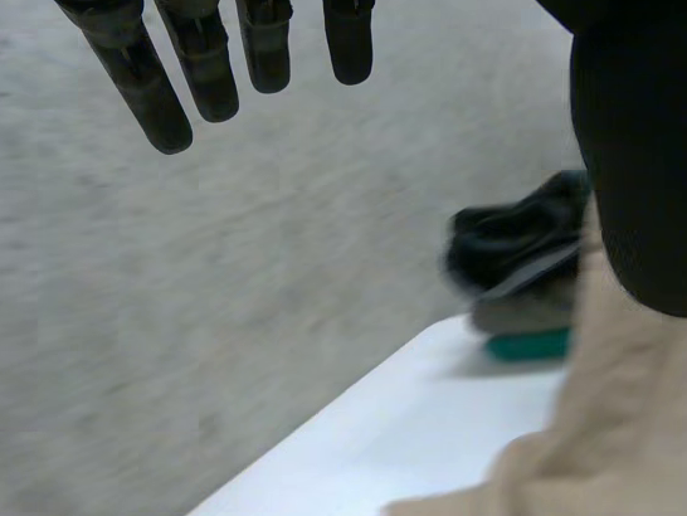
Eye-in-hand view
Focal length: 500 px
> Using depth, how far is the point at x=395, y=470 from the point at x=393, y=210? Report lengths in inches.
20.6in
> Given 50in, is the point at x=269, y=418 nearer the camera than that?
yes
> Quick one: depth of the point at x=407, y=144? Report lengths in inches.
37.6in
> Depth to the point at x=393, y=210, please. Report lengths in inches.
35.2in
